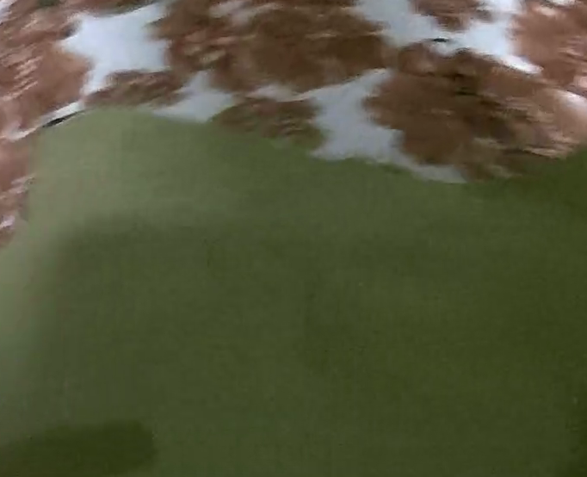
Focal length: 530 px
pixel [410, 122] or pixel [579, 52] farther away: pixel [579, 52]
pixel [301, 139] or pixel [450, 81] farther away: pixel [450, 81]
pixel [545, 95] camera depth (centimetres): 42.2
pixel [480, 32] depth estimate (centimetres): 46.5
